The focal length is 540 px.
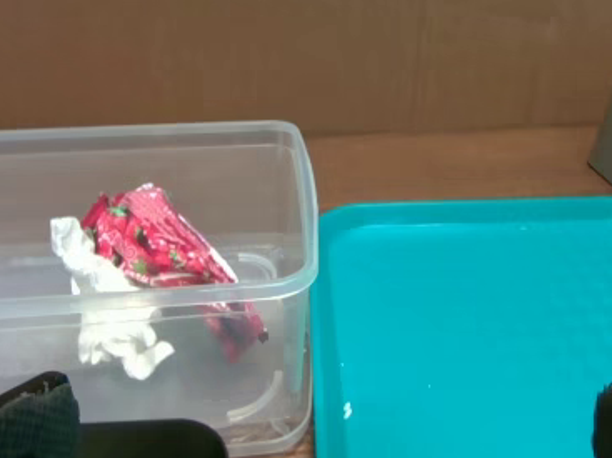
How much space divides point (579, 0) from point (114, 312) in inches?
22.39

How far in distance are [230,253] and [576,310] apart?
244mm

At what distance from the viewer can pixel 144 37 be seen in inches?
21.88

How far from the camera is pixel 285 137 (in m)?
0.357

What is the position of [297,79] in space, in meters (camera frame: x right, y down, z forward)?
(-0.008, -0.163, 0.584)

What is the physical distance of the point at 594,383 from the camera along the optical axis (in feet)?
0.979

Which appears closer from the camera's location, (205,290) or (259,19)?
(205,290)

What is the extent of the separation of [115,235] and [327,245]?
158 millimetres

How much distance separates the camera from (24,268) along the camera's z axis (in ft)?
1.328

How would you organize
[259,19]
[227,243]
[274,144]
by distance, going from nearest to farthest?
[274,144]
[227,243]
[259,19]

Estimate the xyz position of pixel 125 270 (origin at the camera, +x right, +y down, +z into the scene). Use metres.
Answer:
(-0.103, 0.024, 0.318)

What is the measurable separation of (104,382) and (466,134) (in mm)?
492

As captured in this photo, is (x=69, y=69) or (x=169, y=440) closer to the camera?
(x=169, y=440)

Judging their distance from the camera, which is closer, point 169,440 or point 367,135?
point 169,440

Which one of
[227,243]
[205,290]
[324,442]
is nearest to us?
[205,290]

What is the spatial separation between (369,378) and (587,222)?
254 millimetres

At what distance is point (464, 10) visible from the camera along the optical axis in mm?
551

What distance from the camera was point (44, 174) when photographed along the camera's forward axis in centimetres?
37.6

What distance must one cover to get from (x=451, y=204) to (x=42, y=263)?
0.318 meters

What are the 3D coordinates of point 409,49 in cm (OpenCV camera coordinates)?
(11.1, -19.4, 57.0)

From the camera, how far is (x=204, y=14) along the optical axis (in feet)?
1.787

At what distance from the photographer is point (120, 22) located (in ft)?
1.796

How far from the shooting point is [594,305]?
353 mm
